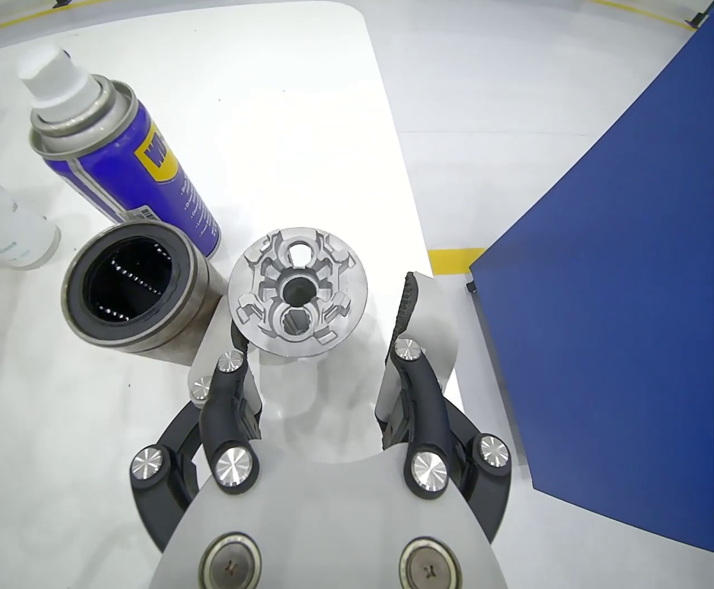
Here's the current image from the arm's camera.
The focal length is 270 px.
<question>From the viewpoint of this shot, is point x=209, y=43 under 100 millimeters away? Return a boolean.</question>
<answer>false</answer>
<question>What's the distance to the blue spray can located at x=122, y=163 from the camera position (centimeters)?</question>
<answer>About 10.7 centimeters.</answer>
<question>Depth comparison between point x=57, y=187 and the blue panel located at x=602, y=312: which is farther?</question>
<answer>The blue panel located at x=602, y=312.</answer>
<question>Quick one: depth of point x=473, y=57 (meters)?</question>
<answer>Point x=473, y=57 sits about 1.383 meters away.</answer>
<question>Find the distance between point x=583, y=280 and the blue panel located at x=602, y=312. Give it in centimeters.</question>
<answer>My estimate is 6.4 centimeters.</answer>
